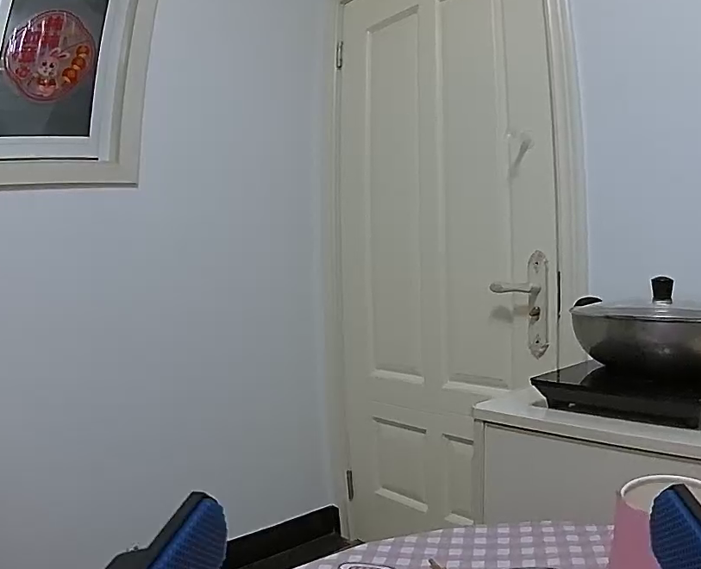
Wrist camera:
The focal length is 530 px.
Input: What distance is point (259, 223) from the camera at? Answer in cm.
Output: 174.6 centimeters
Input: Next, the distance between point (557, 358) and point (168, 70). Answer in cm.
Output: 142.4 centimeters
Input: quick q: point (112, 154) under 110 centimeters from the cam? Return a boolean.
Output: false
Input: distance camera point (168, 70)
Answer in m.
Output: 1.543 meters
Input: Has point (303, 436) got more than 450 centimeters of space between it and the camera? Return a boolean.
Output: false
